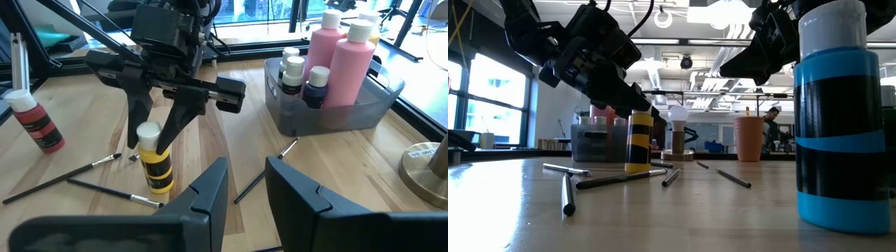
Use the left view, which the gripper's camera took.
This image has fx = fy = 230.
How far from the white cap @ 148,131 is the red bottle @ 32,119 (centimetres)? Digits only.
20.8
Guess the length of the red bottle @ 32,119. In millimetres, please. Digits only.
101
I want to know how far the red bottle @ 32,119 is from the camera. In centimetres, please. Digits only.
31.8
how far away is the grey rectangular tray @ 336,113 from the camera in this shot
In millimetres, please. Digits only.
342
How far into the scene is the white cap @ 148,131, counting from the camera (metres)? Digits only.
0.241
